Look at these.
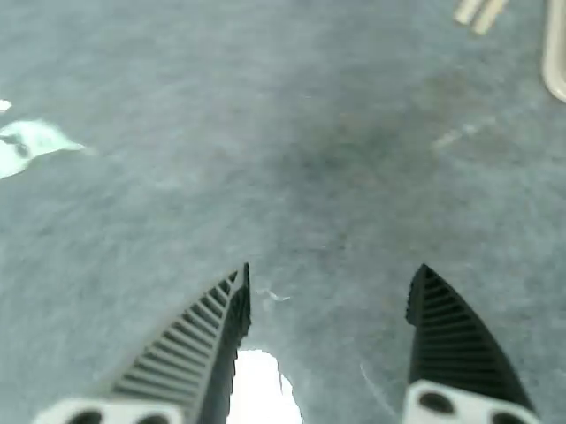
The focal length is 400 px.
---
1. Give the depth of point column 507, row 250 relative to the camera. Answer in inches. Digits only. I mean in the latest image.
8.2
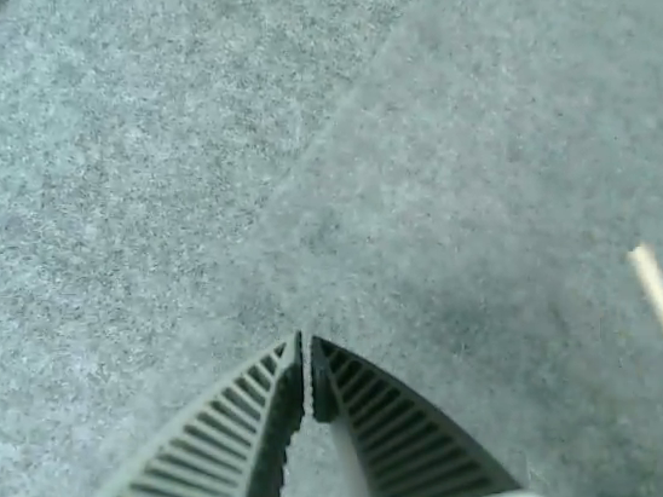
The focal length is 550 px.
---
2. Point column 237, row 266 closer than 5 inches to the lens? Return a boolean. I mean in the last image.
false
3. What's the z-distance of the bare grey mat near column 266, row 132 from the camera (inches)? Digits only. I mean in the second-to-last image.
8.5
